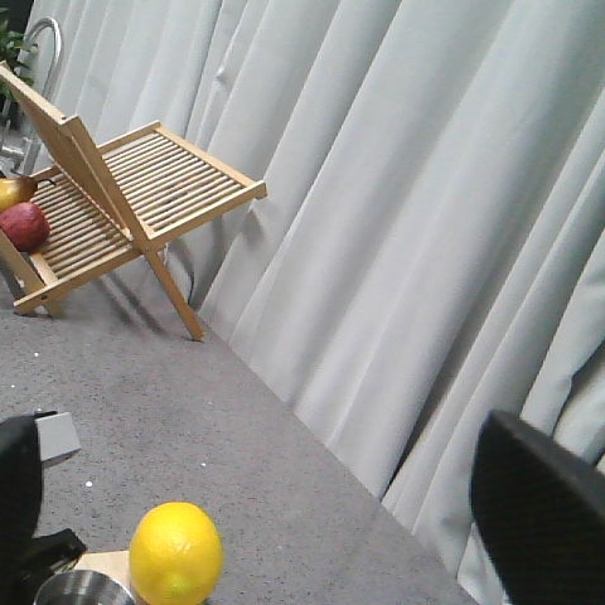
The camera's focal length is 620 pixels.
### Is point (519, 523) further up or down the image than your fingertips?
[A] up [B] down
B

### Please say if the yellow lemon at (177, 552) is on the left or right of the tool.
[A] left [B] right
A

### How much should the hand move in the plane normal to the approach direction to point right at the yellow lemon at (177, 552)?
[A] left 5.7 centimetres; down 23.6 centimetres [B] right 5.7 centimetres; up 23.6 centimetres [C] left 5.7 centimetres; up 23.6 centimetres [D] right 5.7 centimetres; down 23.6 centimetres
A

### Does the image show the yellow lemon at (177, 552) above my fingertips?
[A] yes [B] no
B

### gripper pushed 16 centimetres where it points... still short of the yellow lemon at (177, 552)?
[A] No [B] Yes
B

